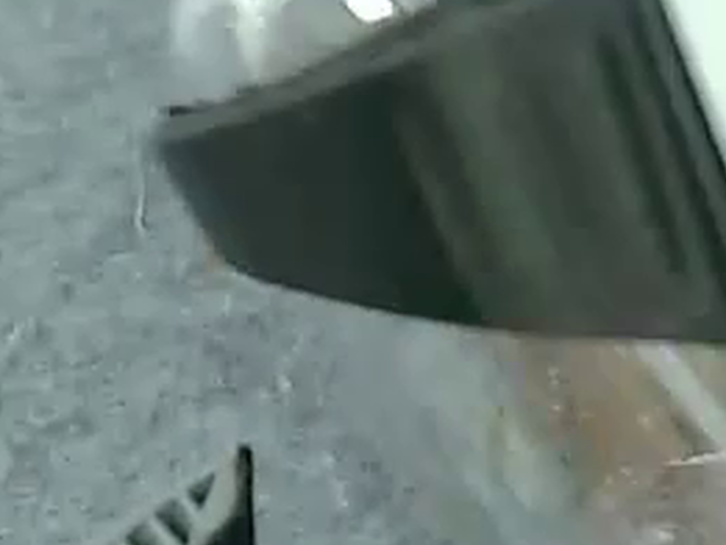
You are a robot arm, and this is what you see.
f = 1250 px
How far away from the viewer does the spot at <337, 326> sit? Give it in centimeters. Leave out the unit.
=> 27.6
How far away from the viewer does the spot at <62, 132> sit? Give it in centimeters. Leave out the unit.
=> 32.2
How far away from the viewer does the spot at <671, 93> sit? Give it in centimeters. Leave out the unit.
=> 8.2
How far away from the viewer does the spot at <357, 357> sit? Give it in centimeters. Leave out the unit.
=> 27.0
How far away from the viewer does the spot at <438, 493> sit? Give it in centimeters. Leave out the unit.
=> 24.8
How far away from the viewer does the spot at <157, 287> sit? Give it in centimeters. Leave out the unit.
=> 28.6
